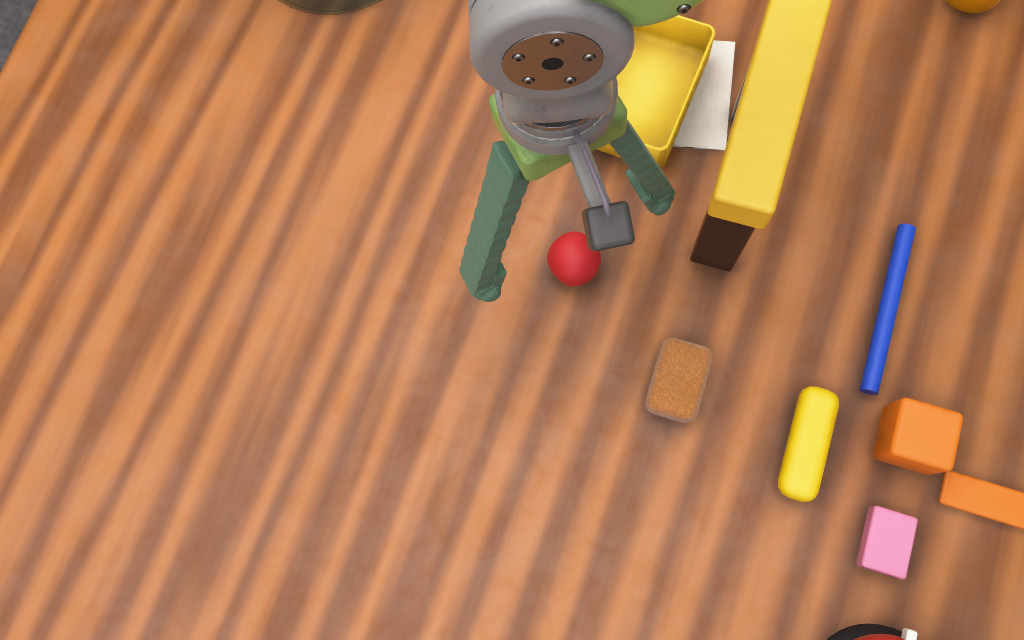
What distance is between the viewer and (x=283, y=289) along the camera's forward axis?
30.88 inches

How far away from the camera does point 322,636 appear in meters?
0.70

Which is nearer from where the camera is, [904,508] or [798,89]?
[798,89]

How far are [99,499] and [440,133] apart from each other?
0.48 metres

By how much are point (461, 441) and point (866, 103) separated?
20.01 inches

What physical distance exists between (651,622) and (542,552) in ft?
0.35

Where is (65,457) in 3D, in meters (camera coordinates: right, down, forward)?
(-0.425, 0.131, 0.761)

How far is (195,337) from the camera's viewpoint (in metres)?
0.78

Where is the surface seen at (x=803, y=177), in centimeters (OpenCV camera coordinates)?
(27.9, -13.6, 76.5)

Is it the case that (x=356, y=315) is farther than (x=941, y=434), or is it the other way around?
(x=356, y=315)

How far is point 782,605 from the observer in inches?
26.46

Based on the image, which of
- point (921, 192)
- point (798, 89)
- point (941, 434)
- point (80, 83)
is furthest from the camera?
point (80, 83)

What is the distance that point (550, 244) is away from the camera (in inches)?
30.36

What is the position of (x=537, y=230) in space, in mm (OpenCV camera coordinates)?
(25, -87, 776)

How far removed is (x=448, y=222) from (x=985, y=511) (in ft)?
1.77

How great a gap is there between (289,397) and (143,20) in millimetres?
463

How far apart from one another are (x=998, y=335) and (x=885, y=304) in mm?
103

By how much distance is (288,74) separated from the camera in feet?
2.77

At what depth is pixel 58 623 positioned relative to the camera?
28.45 inches

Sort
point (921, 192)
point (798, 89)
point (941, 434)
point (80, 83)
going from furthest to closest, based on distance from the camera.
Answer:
1. point (80, 83)
2. point (921, 192)
3. point (941, 434)
4. point (798, 89)

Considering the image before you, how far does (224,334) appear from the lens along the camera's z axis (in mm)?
778

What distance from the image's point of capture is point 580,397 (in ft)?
2.40
